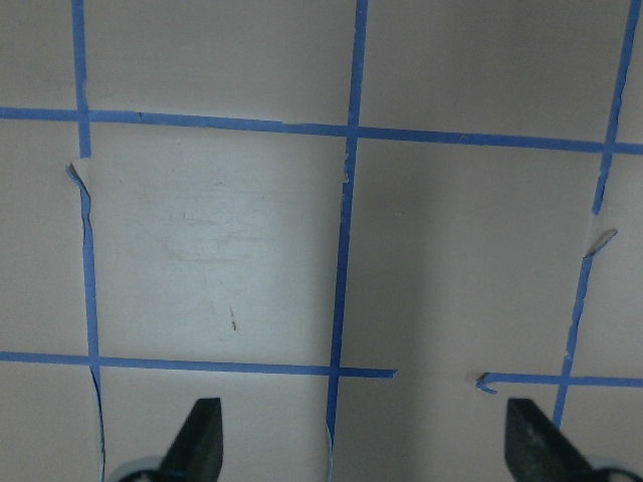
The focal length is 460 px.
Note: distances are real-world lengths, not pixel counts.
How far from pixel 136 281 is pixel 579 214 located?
0.427 metres

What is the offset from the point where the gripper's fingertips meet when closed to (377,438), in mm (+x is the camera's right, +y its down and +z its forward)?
(42, 151, 329)

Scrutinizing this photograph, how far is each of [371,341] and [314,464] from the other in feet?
0.502

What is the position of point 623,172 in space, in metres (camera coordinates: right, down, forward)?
(0.274, -0.063, 0.426)

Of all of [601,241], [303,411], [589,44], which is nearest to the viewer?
[589,44]

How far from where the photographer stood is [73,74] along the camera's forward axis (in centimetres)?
40.8

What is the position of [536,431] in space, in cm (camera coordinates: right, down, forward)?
(5.6, 5.1, 12.5)

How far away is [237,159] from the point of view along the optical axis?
0.425m

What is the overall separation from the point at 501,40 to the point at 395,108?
0.350 feet

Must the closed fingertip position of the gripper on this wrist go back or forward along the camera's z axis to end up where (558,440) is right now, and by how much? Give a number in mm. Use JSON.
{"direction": "back", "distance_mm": 42}

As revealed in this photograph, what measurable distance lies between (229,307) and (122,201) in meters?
0.142

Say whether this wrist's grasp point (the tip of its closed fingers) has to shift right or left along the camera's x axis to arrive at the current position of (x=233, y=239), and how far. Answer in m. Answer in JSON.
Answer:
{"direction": "left", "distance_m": 0.100}

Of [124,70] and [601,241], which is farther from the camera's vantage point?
[601,241]

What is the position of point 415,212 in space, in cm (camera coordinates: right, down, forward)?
(8.4, -2.6, 43.5)

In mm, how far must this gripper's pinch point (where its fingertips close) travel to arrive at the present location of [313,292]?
294

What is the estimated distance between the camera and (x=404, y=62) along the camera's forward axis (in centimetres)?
40.5

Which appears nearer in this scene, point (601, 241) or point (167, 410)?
point (601, 241)

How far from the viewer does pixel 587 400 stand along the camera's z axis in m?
0.479

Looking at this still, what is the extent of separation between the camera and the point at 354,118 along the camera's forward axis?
1.366 ft

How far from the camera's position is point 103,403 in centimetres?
48.2

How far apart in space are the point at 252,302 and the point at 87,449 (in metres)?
0.247

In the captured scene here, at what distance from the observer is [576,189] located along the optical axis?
43.0cm

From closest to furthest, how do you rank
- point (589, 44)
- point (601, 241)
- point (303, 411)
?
point (589, 44)
point (601, 241)
point (303, 411)

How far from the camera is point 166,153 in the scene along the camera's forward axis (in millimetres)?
424

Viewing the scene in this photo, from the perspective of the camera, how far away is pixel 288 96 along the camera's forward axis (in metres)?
0.412

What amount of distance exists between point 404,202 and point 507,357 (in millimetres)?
193
